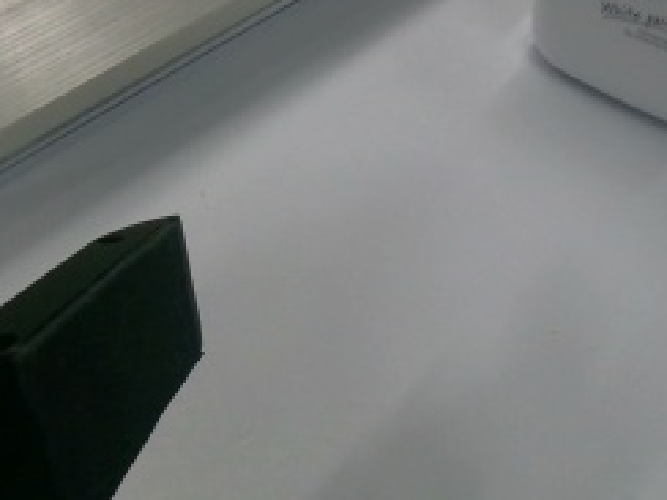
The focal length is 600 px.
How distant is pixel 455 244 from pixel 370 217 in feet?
0.094

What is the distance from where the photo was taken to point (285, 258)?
7.21 inches

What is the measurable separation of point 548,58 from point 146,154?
15.0cm

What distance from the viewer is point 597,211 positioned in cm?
17.6

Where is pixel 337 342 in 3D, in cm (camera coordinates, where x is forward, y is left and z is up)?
(16.4, -0.2, -2.5)

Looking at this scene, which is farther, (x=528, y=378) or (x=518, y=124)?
(x=518, y=124)

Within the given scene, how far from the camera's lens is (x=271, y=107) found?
0.738 ft

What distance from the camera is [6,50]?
243 millimetres

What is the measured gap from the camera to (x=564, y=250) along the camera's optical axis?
6.66 inches

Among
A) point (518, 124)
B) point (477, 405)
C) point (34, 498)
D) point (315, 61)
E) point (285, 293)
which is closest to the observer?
point (34, 498)

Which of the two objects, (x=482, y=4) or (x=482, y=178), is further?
(x=482, y=4)

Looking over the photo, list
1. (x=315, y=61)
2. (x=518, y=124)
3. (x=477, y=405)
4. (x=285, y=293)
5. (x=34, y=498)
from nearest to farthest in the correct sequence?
(x=34, y=498) → (x=477, y=405) → (x=285, y=293) → (x=518, y=124) → (x=315, y=61)

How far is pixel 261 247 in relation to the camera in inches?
7.38

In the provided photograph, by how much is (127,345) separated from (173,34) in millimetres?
180

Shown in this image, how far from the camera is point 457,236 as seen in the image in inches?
7.02

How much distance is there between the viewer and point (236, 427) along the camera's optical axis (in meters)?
0.154

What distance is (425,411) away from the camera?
0.148 meters

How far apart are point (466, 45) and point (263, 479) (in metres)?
0.176

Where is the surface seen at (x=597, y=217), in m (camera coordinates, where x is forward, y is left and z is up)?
(0.174, -0.082, 0.010)

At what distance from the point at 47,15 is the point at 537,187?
0.665 feet

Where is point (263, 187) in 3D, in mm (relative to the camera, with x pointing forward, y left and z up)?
(202, 22, 21)
